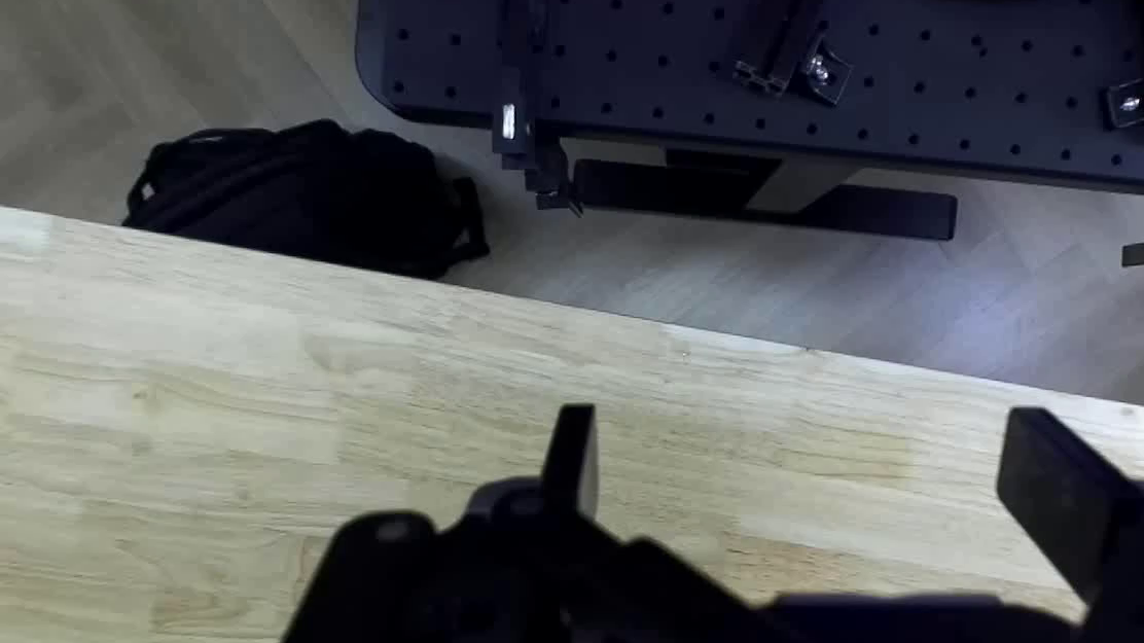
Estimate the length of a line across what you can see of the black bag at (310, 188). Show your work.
True span ≈ 48.3 cm
Edge pixels: (148, 160), (481, 218)
Span in pixels = √((481 - 148)² + (218 - 160)²) = 338 px
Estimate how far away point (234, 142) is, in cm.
83.8
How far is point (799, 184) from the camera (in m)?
0.889
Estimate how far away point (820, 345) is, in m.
1.299
